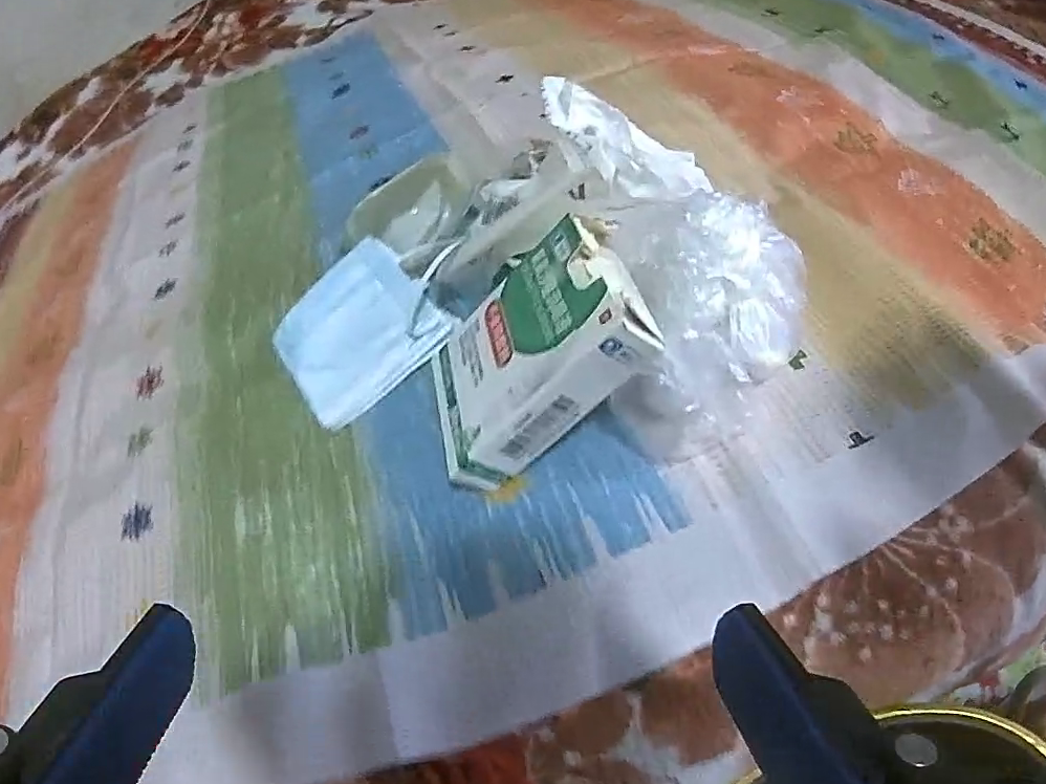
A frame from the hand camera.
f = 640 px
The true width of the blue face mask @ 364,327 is 8.0 centimetres.
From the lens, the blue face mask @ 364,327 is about 32.1 centimetres away.
